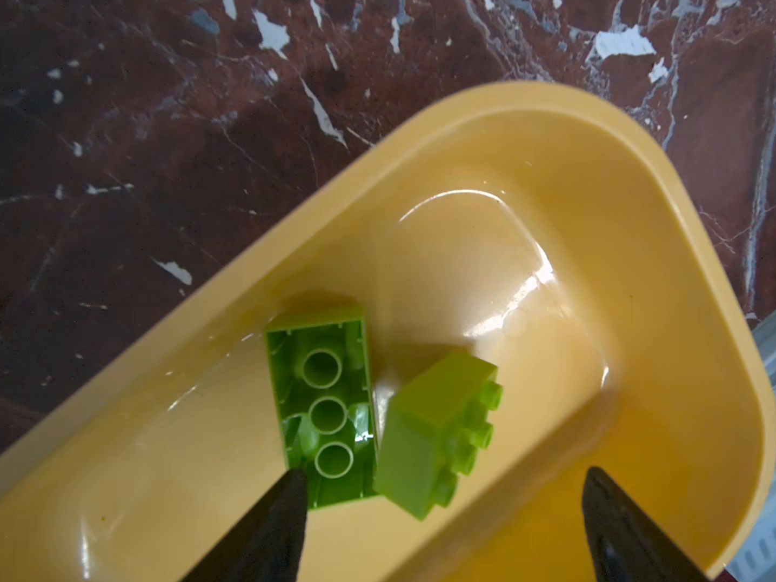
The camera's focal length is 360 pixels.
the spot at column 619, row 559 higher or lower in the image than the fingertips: lower
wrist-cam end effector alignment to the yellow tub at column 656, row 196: right by 2.1 inches, then up by 2.6 inches
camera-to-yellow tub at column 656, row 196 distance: 3.6 inches
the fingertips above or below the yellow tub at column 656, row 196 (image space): below
